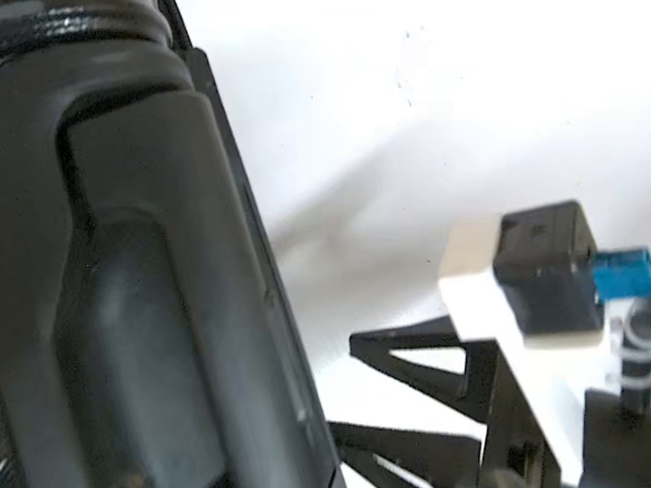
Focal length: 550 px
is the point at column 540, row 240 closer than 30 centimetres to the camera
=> yes
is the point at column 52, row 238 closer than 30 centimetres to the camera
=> yes
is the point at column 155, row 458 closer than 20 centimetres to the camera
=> yes
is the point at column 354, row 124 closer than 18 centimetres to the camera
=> no
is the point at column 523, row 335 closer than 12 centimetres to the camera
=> no
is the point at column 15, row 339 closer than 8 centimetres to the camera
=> no
